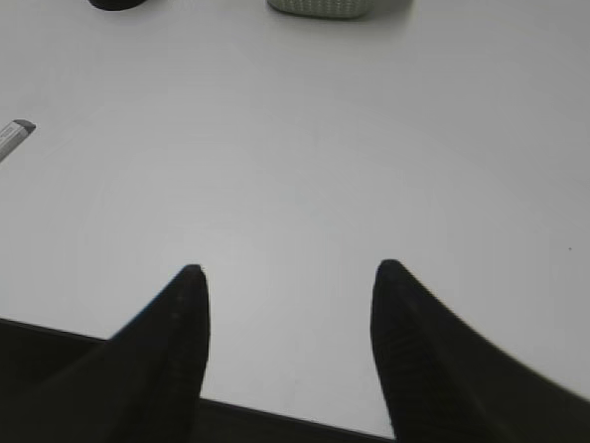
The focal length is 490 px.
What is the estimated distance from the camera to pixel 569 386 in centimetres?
32.2

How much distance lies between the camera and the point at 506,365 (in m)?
0.08

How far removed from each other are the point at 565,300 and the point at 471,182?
11.2cm

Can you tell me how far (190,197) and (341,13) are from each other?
0.25m

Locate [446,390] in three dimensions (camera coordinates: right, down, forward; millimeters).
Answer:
(22, 25, 73)

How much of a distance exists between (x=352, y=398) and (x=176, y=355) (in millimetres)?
253

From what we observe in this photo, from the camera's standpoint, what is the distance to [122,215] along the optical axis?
0.40 m

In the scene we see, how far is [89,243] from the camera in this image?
386mm

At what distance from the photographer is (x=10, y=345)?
352 millimetres

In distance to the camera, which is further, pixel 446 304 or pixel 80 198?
pixel 80 198

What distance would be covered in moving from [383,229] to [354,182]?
50mm

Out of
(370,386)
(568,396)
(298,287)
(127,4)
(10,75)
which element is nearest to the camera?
(568,396)

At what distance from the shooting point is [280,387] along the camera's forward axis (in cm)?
32.8

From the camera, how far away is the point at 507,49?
1.559 ft

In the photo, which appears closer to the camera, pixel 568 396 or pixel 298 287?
pixel 568 396

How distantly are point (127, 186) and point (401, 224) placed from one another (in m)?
0.23

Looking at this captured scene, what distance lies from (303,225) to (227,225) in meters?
0.06

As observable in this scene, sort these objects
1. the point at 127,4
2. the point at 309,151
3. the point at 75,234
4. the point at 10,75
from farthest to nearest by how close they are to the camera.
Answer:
the point at 127,4, the point at 10,75, the point at 309,151, the point at 75,234

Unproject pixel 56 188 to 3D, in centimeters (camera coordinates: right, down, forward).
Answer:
(-20.1, -2.8, 41.3)

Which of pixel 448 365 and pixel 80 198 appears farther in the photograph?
pixel 80 198

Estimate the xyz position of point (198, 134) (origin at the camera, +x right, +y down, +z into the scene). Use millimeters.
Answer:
(-87, -79, 437)

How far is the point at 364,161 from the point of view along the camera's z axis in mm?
415

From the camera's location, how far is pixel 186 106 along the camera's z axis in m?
0.45
